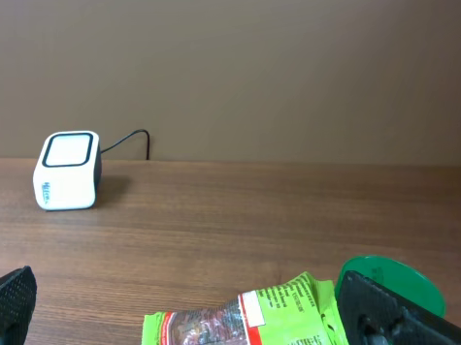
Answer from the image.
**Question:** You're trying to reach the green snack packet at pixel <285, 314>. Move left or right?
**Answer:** right

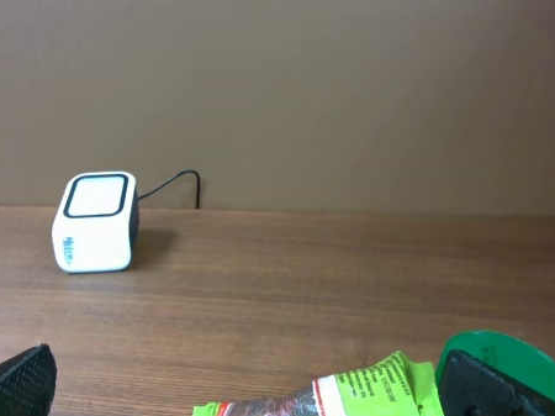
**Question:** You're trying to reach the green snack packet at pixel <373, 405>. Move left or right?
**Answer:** right

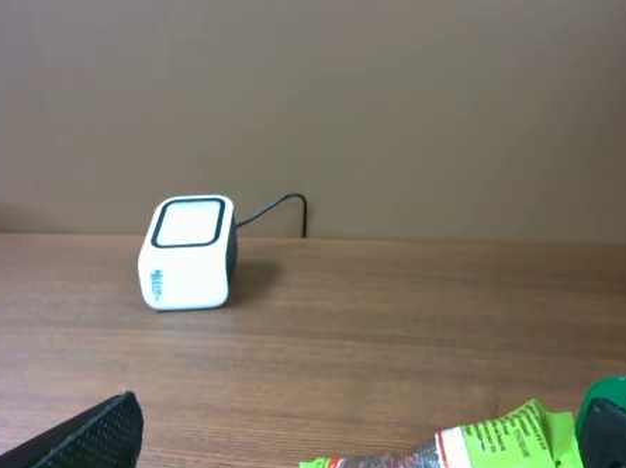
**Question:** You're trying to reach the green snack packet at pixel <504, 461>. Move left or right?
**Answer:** right

